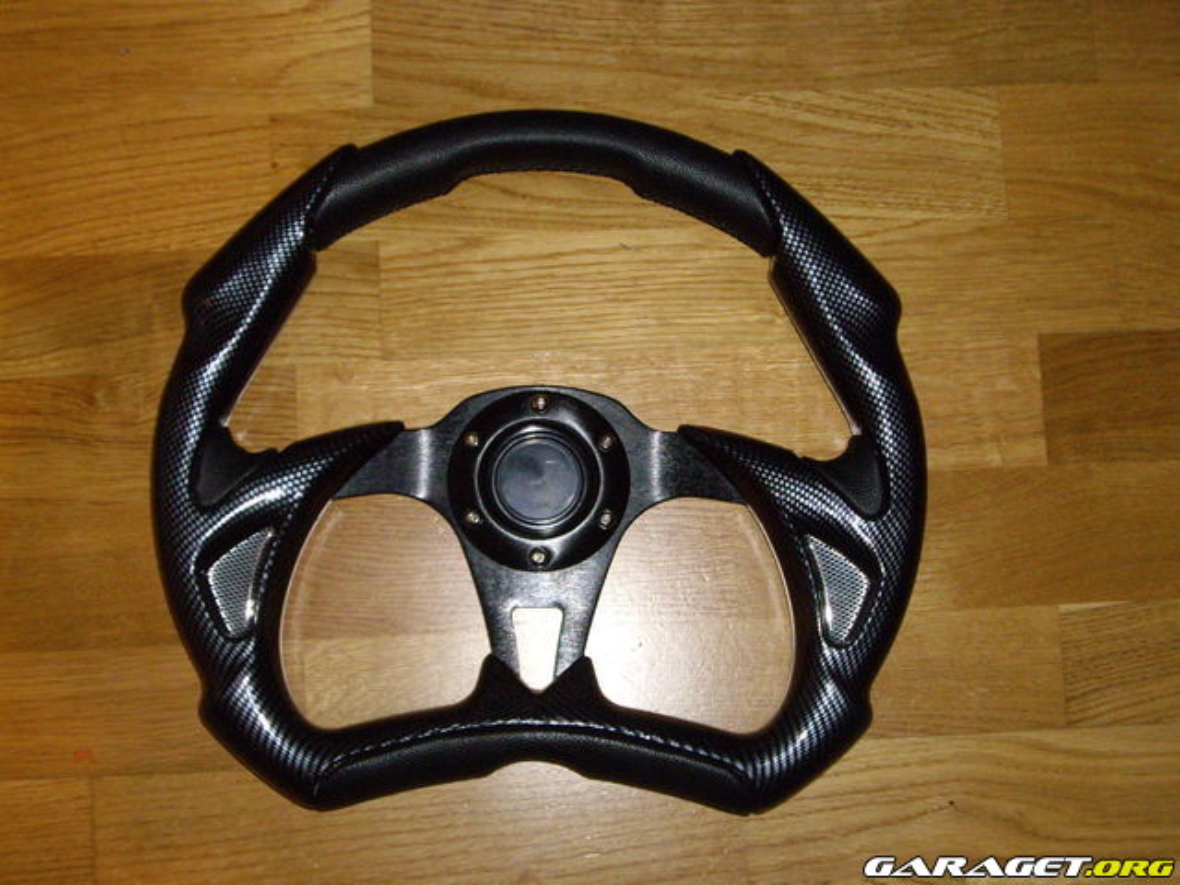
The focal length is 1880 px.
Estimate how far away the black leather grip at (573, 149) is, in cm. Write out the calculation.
Endpoints: (315, 218), (778, 226)
Real span ≈ 21.6 cm
Span in the image = √((778 − 315)² + (226 − 218)²) = 463 px
Distance = focal length × real span ÷ span in the image = 1880 × 21.6 ÷ 463 = 87.7 cm
